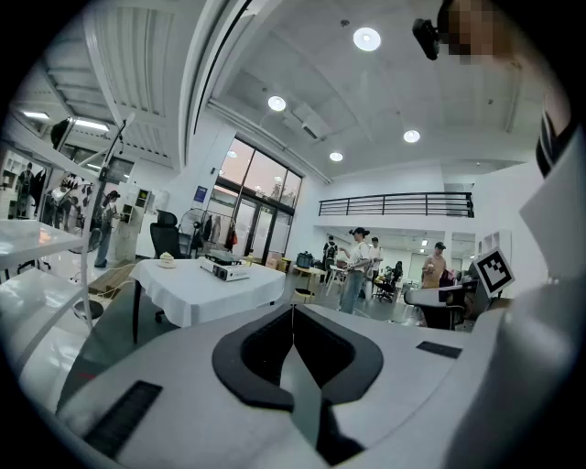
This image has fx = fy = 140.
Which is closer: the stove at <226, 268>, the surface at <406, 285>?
That's the stove at <226, 268>.
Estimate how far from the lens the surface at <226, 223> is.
Looks like 438.1 centimetres.
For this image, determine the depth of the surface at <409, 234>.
Roughly 428.2 centimetres.
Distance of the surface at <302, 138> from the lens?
503.2 centimetres from the camera.
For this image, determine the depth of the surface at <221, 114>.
Roughly 342.2 centimetres from the viewpoint.
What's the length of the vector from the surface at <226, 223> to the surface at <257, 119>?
roughly 406.7 centimetres
